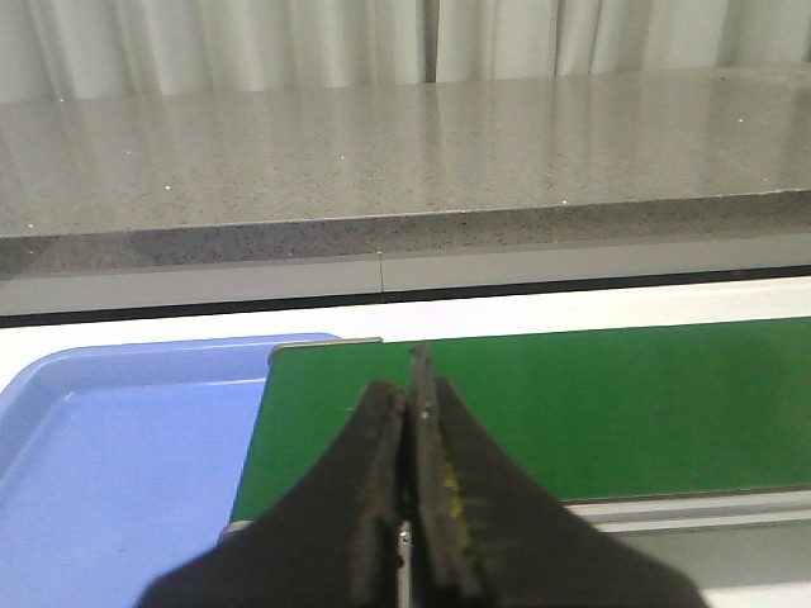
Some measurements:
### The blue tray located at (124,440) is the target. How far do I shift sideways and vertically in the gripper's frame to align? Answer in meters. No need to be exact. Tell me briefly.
Move 0.20 meters left and 0.19 meters down.

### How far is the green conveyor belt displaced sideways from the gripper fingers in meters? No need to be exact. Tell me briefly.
0.16 meters right or so.

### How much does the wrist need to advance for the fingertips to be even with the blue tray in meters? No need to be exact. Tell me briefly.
About 0.29 meters, forward only.

